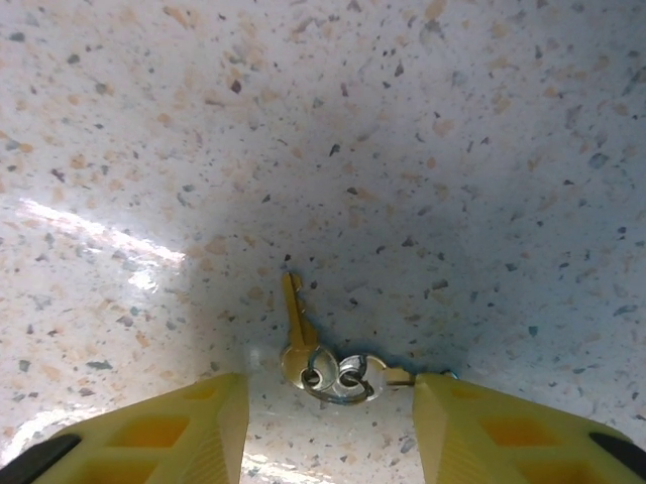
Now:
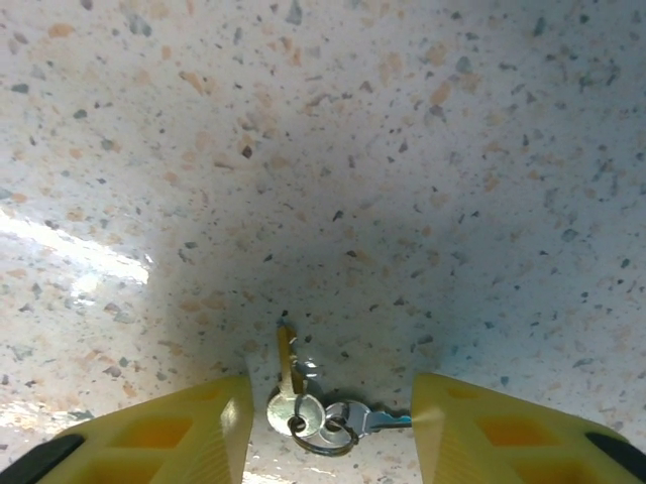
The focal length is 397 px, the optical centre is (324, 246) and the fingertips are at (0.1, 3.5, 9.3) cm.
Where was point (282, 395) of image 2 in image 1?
[292, 348]
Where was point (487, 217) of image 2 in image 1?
[499, 144]
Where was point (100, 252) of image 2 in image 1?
[103, 199]
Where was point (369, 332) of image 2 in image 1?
[378, 276]
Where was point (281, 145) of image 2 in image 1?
[270, 77]
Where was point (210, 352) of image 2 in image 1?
[216, 300]
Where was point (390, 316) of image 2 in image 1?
[399, 258]
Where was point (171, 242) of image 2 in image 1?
[169, 186]
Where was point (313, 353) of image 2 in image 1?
[320, 300]
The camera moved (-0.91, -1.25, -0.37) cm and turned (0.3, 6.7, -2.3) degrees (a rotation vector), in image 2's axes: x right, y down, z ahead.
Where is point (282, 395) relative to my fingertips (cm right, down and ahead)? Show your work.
Same point in image 1: (292, 348)
Lens distortion: small
Without the rotation = (292, 348) rotated by (-0.3, -6.7, 2.3) degrees = (240, 350)
Shift in y = 350 - 395 = -45 px
Pixels from centre = 350 - 246 = 104 px
Depth = (focal length * move down - pixels from centre * move ahead) / shift = (397 * (-1.25) - 104 * (-0.37)) / (-45) = (-496.25 - (-38.48)) / (-45) = -457.77 / (-45) = 10.2 cm
Right of the camera = (x - centre x) * depth / focal length = (282 - 324) * 10.2 / 397 = -1.1 cm
Down from the camera = (y - centre y) * depth / focal length = (395 - 246) * 10.2 / 397 = 3.8 cm
Offset = (right, down, depth) - fingertips = (-1.1, 3.8, 10.2) - (0.1, 3.5, 9.3) = (-1.2, 0.3, 0.9) cm
Is that point where the fingertips would close? maybe
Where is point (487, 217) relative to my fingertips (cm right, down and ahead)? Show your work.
Same point in image 1: (499, 144)
Lens distortion: small
Without the rotation = (499, 144) rotated by (-0.3, -6.7, 2.3) degrees = (450, 156)
Shift in y = 156 - 217 = -61 px
Pixels from centre = 156 - 246 = -90 px
Depth = (focal length * move down - pixels from centre * move ahead) / shift = (397 * (-1.25) - (-90) * (-0.37)) / (-61) = (-496.25 - 33.3) / (-61) = -529.55 / (-61) = 8.7 cm
Right of the camera = (x - centre x) * depth / focal length = (487 - 324) * 8.7 / 397 = 3.6 cm
Down from the camera = (y - centre y) * depth / focal length = (217 - 246) * 8.7 / 397 = -0.6 cm
Offset = (right, down, depth) - fingertips = (3.6, -0.6, 8.7) - (0.1, 3.5, 9.3) = (3.5, -4.1, -0.6) cm
Is that point where the fingertips would close? no
